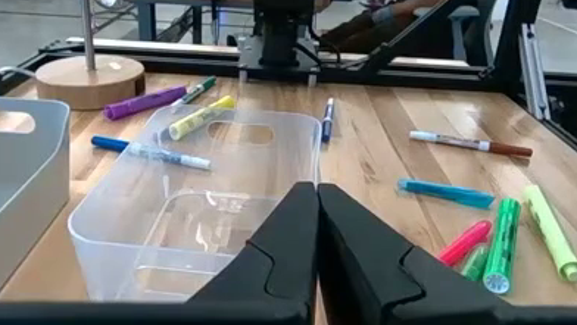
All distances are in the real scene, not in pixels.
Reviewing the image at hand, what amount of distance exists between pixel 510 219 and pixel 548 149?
22.6 cm

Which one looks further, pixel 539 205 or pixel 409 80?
pixel 409 80

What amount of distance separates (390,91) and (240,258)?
69.2 cm

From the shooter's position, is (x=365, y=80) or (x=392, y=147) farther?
(x=365, y=80)

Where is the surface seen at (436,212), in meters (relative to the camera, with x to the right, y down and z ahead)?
(0.133, 0.045, 0.438)

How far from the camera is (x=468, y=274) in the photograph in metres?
0.352

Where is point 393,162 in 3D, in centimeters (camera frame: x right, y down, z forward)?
(11.3, -0.1, 52.0)

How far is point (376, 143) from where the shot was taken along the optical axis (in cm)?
56.0

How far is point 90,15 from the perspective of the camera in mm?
591

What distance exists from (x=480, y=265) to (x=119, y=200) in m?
0.264

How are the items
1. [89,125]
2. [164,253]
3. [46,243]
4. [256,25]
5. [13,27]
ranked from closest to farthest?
[164,253], [46,243], [89,125], [256,25], [13,27]

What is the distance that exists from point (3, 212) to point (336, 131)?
0.376 metres

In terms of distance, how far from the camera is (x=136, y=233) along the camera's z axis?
0.375 metres

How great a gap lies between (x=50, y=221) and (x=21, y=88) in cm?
31.7

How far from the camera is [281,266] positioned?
0.068m

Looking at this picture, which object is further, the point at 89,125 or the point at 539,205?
the point at 89,125

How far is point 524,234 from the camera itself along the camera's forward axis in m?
0.412

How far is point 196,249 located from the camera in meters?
0.367

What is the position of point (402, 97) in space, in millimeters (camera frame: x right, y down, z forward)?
(170, -97, 713)

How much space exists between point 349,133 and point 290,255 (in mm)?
517

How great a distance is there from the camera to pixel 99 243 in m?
0.241

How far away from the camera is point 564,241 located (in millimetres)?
381

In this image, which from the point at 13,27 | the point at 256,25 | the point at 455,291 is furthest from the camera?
the point at 13,27
